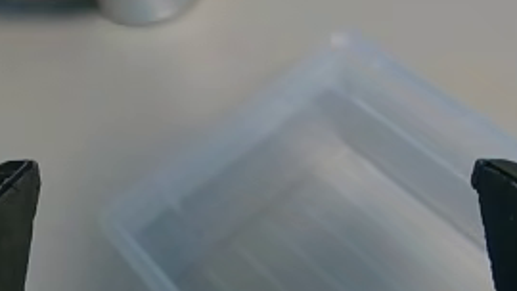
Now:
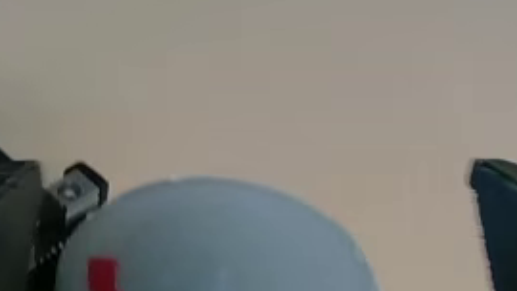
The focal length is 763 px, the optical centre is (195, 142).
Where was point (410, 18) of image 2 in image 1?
out of view
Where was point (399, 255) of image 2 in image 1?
out of view
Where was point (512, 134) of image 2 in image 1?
out of view
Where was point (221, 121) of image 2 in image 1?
out of view
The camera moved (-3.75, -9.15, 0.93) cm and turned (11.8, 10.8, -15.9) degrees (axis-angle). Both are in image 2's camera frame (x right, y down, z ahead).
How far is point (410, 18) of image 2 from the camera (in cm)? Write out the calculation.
Match in image 1: out of view, so can't triangulate
Estimated depth ≈ 62.9 cm
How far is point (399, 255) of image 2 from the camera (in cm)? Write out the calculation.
Match in image 1: out of view, so can't triangulate
Estimated depth ≈ 41.4 cm
